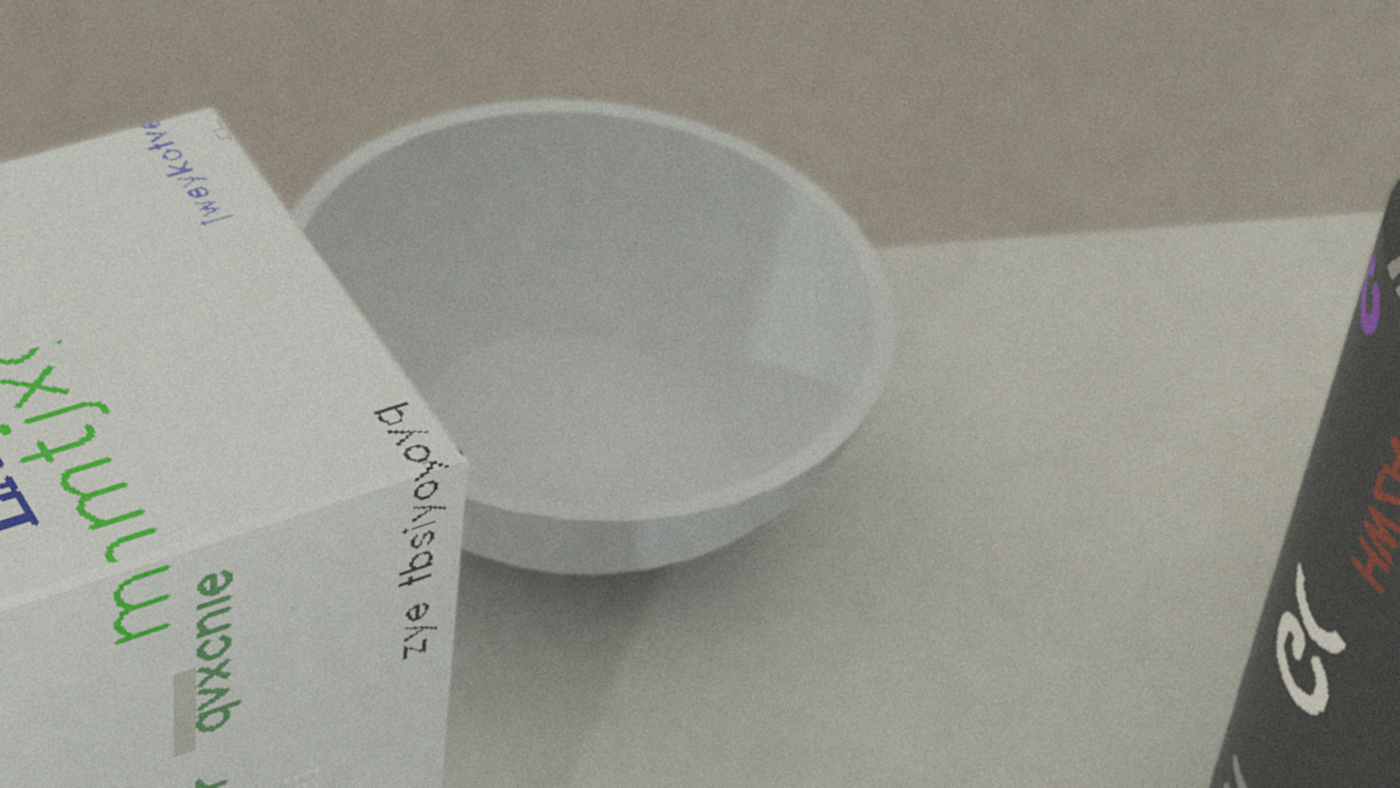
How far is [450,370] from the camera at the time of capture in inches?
21.42

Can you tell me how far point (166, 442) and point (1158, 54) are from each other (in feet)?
2.12

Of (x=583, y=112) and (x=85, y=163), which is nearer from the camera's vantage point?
(x=85, y=163)

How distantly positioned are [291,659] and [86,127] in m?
0.56

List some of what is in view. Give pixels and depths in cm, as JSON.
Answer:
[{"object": "bowl", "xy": [610, 321], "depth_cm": 55.3}]

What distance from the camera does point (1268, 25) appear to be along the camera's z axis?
97.8 centimetres

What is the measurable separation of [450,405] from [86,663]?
0.18m

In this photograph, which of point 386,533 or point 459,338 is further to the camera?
point 459,338

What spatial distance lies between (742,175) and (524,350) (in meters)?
0.04

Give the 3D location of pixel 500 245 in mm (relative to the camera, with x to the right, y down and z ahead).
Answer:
(-31, -23, 552)

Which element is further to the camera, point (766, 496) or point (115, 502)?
point (766, 496)

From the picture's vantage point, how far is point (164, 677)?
14.36 inches

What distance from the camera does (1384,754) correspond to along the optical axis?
41.1cm

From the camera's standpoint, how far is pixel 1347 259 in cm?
59.2

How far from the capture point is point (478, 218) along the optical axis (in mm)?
550

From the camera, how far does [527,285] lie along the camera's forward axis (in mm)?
553

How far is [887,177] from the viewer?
98.6 centimetres

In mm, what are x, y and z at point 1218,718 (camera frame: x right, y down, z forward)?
(75, 47, 513)
